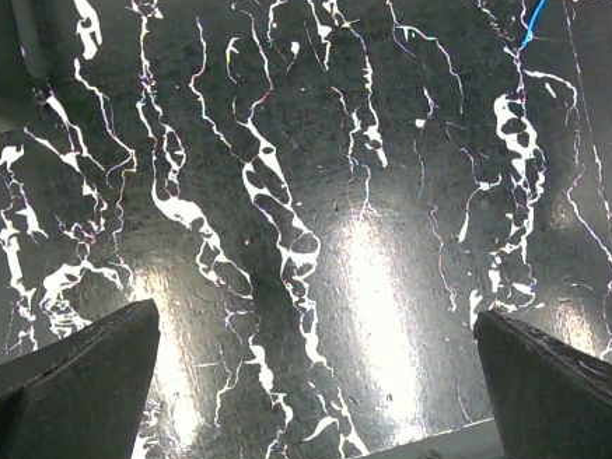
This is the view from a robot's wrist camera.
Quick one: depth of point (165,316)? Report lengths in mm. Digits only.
329
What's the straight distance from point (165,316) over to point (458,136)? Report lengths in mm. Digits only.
213
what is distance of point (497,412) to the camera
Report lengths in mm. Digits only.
132
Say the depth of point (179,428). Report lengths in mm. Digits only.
328
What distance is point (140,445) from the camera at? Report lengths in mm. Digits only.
326
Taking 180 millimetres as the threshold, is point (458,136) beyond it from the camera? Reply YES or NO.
YES
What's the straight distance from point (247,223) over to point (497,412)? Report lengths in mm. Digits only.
224
